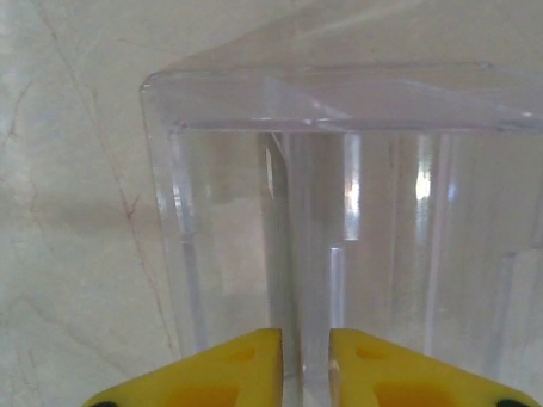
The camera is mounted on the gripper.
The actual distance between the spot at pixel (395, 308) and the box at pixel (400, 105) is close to 68 mm.
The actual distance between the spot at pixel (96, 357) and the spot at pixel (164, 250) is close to 50 mm.
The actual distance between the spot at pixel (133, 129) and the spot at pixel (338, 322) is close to 89 mm.
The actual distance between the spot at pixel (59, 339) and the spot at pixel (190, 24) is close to 114 mm.
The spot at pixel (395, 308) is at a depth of 155 mm.
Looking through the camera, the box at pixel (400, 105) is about 128 mm away.
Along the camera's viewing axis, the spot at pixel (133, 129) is 133 mm out.
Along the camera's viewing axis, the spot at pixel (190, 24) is 121 mm out.
